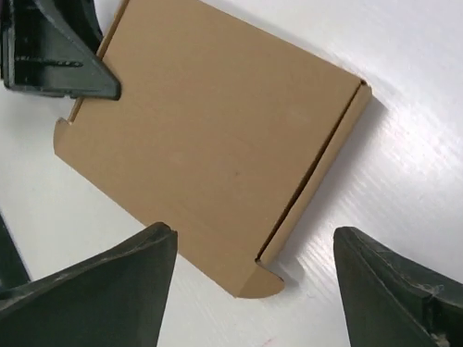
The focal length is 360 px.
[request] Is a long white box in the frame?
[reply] no
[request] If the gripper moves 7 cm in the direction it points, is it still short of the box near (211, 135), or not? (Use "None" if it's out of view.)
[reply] yes
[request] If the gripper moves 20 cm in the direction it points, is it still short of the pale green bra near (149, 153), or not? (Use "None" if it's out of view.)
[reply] None
